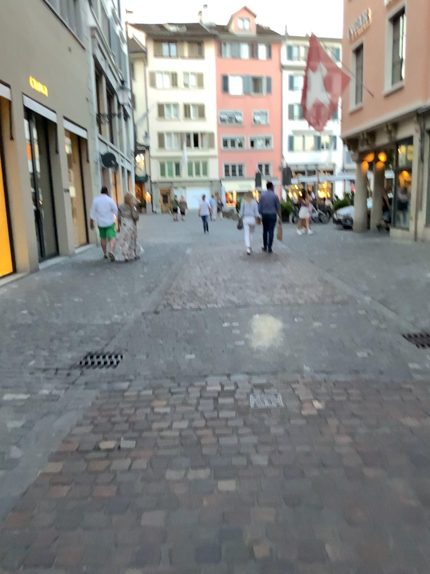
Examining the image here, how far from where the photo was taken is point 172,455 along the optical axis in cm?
250

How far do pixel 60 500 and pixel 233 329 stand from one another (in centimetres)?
283

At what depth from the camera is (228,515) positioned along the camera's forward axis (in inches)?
78.4

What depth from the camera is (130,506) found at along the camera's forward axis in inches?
82.1

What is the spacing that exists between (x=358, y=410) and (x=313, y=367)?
0.81 m

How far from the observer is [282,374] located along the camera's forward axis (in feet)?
12.0

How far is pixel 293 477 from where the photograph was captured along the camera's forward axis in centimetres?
225

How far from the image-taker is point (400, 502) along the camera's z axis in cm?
205

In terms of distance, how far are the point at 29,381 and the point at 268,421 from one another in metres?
1.99

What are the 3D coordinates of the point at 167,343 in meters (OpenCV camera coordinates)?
(-0.44, 0.60, 4.55)

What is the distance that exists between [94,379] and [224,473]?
1.76 m

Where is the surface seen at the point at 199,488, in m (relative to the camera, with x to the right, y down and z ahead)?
(-0.07, 0.96, 2.19)

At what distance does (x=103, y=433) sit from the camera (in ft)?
9.23

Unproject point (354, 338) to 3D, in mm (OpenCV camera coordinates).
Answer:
(1298, 537, 4418)

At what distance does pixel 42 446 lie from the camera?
271 centimetres

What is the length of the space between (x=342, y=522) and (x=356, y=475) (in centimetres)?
37

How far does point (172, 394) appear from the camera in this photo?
3342mm
